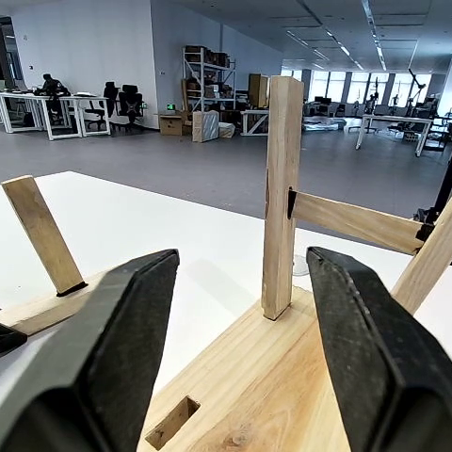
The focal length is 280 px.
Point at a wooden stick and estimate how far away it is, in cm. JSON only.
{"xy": [286, 91], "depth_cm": 21.7}
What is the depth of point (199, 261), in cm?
42.7
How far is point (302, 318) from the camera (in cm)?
28.8
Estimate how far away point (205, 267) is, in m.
0.412
